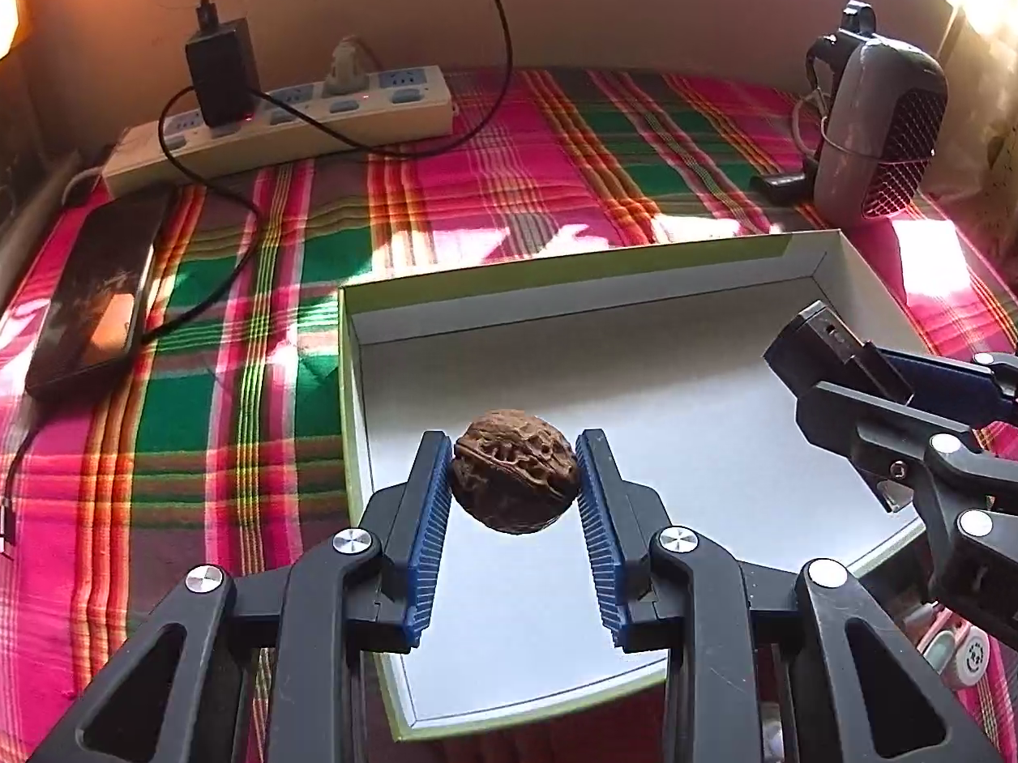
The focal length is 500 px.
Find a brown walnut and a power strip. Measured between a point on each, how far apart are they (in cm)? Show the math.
Brown walnut: at (513, 471), depth: about 10.3 cm
Power strip: at (400, 105), depth: about 29.2 cm
Difference across the image: about 18.2 cm
Depth difference = 29.2 - 10.3 = 18.9 cm
Straight-line distance = sqrt(difference across the image^2 + depth difference^2) = sqrt(18.2^2 + 18.9^2) = 26.2 cm
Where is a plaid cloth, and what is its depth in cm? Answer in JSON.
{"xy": [211, 456], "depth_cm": 16.1}
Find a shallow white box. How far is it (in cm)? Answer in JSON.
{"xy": [635, 343], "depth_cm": 20.5}
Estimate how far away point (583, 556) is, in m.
0.15
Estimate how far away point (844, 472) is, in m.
0.17
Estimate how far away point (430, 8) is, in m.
0.35
